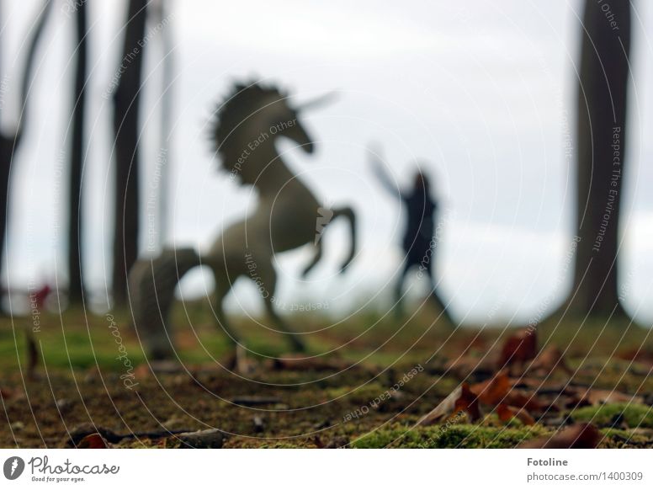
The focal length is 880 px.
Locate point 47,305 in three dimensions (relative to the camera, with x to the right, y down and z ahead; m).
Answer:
(-2.07, 0.45, 6.54)

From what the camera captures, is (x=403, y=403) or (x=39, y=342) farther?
(x=39, y=342)

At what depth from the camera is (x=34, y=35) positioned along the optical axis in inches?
225

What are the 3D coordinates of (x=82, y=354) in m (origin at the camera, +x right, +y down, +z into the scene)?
(-1.41, 0.63, 5.07)

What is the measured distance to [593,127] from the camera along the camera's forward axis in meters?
5.93

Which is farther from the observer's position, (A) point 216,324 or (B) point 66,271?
(B) point 66,271

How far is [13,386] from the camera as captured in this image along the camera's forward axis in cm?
429

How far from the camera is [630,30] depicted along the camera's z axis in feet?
19.3

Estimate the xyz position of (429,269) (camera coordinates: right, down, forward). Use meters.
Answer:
(0.62, 0.15, 5.27)

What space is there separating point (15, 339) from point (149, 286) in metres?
1.02

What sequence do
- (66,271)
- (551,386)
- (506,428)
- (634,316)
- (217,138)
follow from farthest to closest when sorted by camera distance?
(66,271) → (634,316) → (217,138) → (551,386) → (506,428)

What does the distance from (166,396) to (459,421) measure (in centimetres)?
131

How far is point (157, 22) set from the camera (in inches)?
253

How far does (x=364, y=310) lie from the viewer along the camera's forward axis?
5458 mm

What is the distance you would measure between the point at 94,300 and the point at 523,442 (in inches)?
178

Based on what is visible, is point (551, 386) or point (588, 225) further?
point (588, 225)

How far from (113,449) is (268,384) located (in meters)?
0.98

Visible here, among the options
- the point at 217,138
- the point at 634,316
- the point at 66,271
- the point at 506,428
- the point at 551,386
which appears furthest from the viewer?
the point at 66,271

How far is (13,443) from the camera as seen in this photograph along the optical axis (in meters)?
3.29

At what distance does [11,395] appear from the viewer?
407 cm

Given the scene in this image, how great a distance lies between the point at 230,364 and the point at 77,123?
11.4 ft

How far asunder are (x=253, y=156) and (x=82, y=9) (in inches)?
108

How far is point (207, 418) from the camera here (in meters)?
3.43
